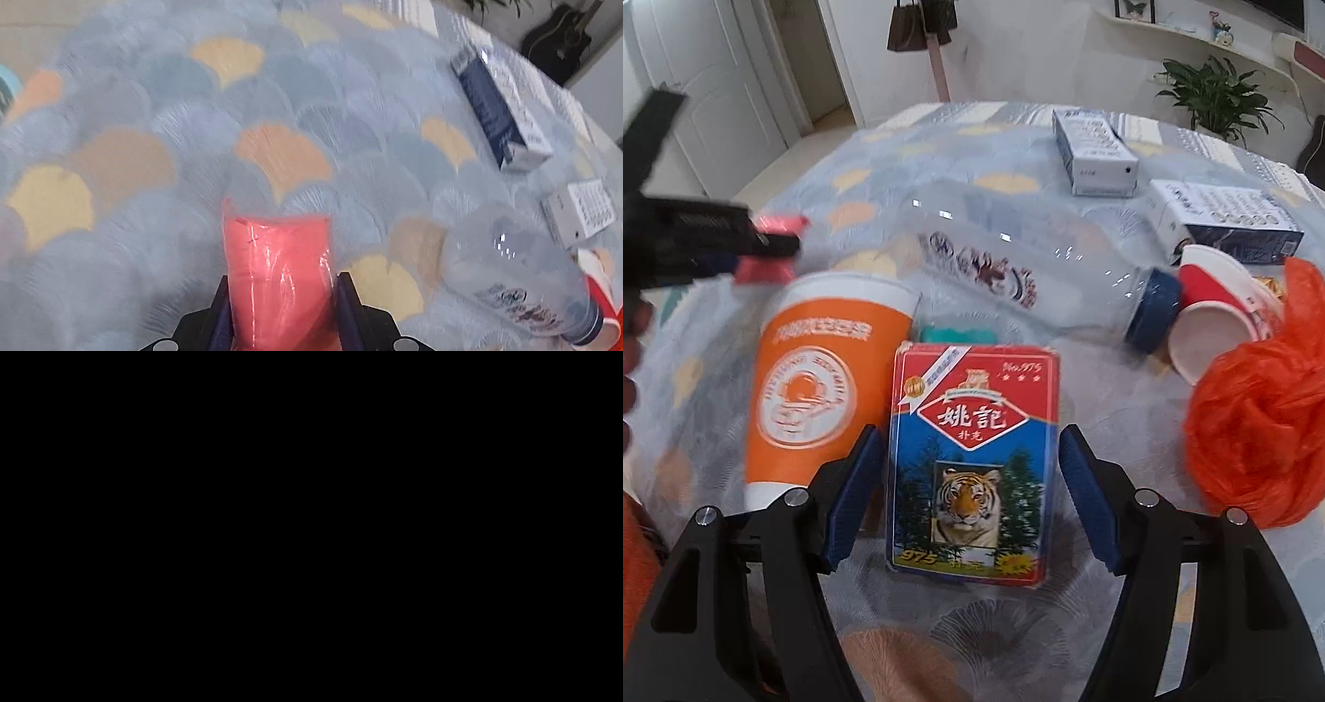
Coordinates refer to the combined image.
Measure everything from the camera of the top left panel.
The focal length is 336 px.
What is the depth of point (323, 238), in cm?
11.3
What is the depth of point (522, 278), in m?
0.16
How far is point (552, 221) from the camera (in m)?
0.24
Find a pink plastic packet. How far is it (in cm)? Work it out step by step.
Location: (277, 272)
Edges: (229, 298), (333, 298)
Size in the image = 333 - 229 = 104 px
True size ~ 3.4 cm
Depth = focal length * true size / size in the image = 336 * 3.4 / 104 = 11.0 cm
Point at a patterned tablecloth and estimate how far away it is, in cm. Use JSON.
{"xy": [158, 125], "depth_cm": 16.9}
